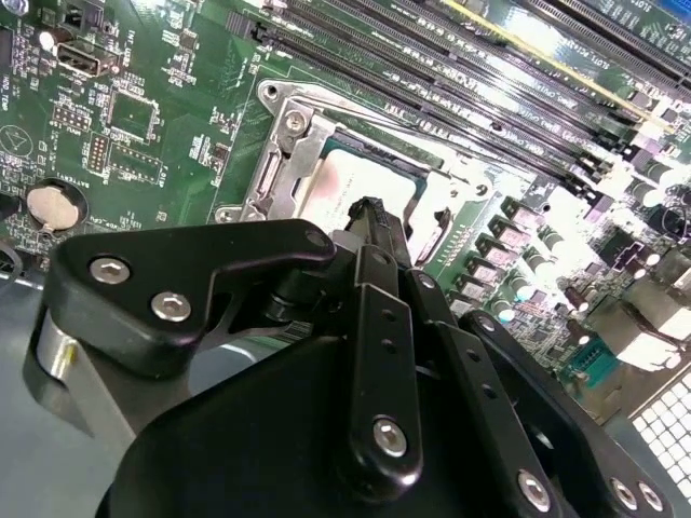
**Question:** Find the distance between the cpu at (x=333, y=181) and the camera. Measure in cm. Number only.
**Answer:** 17

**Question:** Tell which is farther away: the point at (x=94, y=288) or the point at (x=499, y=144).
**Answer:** point at (x=499, y=144)

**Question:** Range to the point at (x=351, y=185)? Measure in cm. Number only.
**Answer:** 17

